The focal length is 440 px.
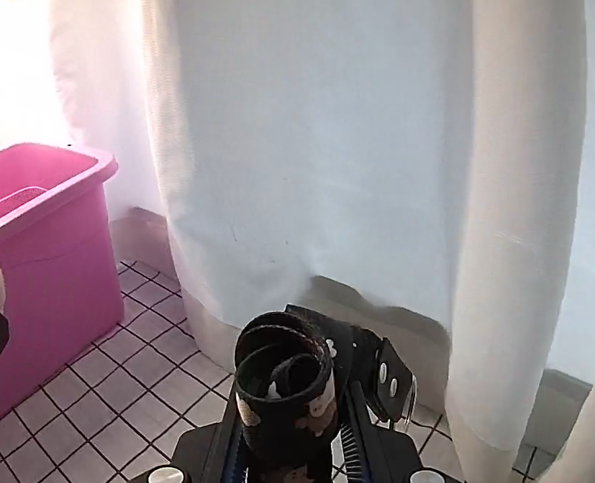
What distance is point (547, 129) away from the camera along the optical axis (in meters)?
0.17

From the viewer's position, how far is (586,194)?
23.4cm

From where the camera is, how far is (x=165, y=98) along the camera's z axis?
0.29 metres

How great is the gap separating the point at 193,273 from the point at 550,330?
283 mm

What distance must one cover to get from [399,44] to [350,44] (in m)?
0.04

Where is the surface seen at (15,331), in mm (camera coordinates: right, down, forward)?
(-257, 75, 338)

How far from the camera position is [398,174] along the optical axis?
31.2cm

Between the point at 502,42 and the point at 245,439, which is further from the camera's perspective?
the point at 502,42

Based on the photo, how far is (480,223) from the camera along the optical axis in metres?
0.23

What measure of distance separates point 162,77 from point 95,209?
6.55 inches

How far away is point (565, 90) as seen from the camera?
153 mm

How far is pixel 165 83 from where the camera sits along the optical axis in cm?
27.9

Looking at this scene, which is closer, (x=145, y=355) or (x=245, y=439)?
(x=245, y=439)

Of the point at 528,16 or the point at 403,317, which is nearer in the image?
the point at 528,16

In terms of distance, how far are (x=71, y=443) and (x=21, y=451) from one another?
5.2cm

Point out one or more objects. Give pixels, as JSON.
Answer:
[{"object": "rolled black patterned strap", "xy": [285, 394]}]

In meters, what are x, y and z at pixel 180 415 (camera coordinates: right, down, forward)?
(-0.101, 0.148, 0.349)

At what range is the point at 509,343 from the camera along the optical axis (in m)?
0.23
